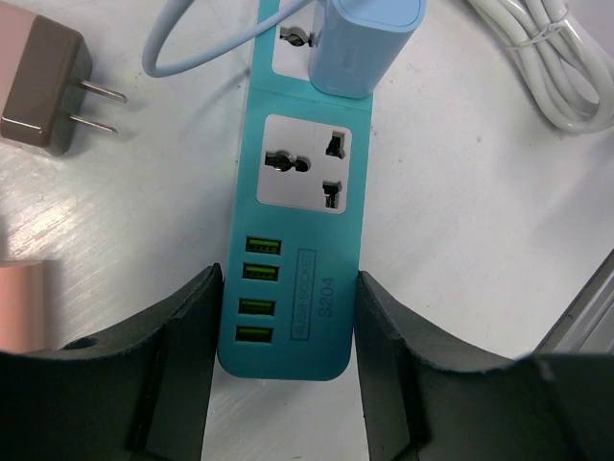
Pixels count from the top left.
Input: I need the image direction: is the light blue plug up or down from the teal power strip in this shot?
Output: Up.
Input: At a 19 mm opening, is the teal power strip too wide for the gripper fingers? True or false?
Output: True.
